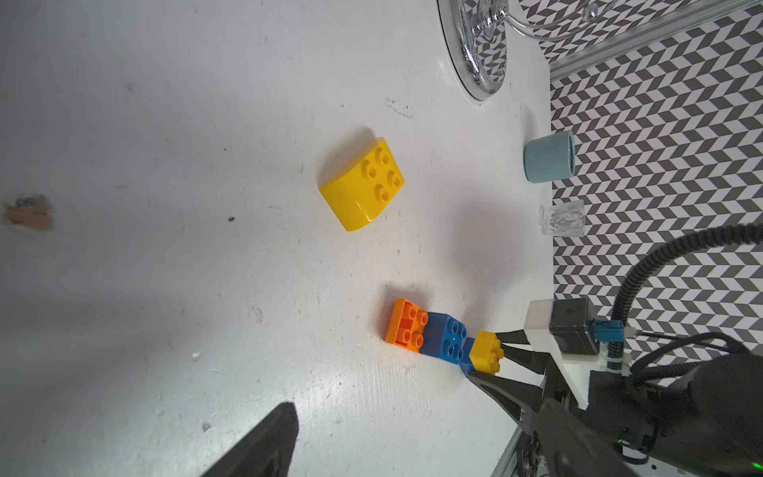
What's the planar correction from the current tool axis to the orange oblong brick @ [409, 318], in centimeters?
right 0.7 and down 4.5
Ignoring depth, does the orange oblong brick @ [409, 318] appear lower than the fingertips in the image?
no
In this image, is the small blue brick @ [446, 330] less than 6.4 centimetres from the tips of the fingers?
no
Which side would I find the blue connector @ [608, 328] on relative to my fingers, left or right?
right
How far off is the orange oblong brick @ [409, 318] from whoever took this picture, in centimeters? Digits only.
20.3
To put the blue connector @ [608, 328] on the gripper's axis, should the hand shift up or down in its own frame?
down
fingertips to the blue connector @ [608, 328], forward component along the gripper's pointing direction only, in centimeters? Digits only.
9.1
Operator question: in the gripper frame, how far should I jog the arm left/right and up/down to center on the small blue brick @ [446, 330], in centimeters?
right 3.6 and down 5.8
